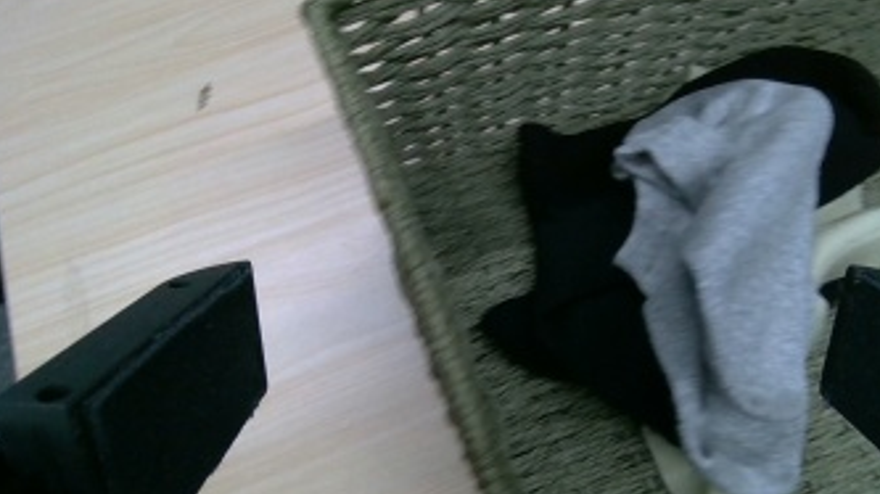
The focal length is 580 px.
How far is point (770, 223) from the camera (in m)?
0.179
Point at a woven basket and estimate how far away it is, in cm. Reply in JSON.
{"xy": [469, 51], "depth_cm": 19.9}
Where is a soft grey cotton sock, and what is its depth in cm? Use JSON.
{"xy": [720, 157], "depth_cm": 20.6}
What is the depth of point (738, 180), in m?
0.188
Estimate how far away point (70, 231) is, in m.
0.273
